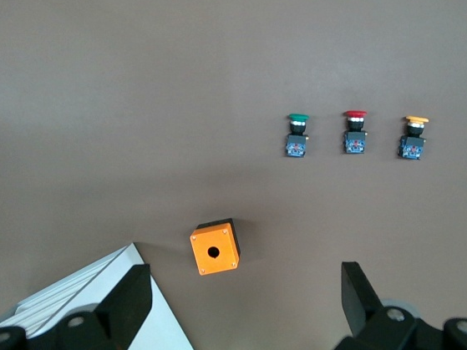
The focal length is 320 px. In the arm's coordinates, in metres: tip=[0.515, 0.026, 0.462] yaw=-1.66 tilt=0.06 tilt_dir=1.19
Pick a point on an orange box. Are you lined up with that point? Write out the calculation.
Orange box: at (214, 240)
Going straight down, the gripper lands at: (274, 157)
Error right in the image ≈ -0.109 m
Error up in the image ≈ -0.145 m
Image right, in the arm's axes = (cos(yaw), sin(yaw)) = (cos(-1.66), sin(-1.66)) = (-0.089, -0.996)
Image up, in the arm's axes = (-sin(yaw), cos(yaw)) = (0.996, -0.089)
Move = error right × image right + error up × image up = -0.109 × (-0.089, -0.996) + (-0.145) × (0.996, -0.089) = (-0.135, 0.121) m
Target = tip + move = (0.515, 0.026) + (-0.135, 0.121) = (0.380, 0.147) m
Distance to move = √((-0.135)² + 0.121²) = 0.181 m
Lined up (within 0.02 m)? 0.181 ≥ 0.02, so no
